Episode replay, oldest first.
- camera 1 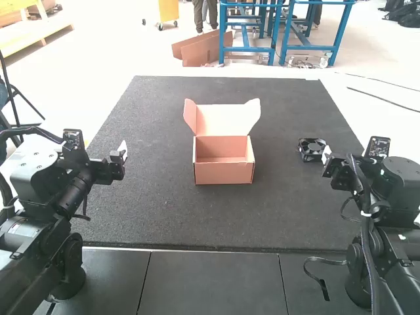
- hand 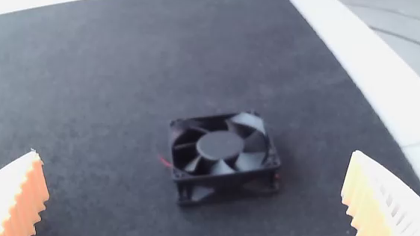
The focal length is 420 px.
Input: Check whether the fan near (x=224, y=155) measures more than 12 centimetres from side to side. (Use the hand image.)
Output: no
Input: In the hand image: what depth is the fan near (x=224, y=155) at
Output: Roughly 36.3 centimetres from the viewpoint.
